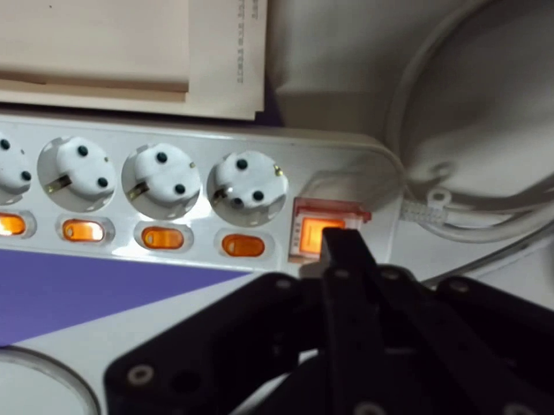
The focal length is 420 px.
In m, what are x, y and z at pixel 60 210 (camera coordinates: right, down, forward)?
(-0.111, 0.001, 0.213)

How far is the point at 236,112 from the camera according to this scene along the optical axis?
0.671ft

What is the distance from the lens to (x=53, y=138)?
0.658 ft

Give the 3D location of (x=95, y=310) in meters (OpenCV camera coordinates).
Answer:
(-0.121, 0.069, 0.280)

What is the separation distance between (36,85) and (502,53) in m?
0.243

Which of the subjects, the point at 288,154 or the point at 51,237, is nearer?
the point at 288,154

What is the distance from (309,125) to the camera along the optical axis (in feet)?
0.774

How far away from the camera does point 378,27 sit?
0.219m

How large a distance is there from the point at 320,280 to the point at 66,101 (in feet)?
0.516

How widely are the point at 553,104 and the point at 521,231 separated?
0.070 meters

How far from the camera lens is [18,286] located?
0.275 m

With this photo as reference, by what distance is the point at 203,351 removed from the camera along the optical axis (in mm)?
92

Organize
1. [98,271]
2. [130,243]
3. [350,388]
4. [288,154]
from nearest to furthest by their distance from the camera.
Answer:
1. [350,388]
2. [288,154]
3. [130,243]
4. [98,271]

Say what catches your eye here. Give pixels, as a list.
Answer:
- main adapter switch (315, 233)

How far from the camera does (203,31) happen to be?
19.2 cm

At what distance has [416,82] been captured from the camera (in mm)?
227

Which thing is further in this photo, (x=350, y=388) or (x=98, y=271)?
(x=98, y=271)

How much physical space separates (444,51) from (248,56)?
104 millimetres
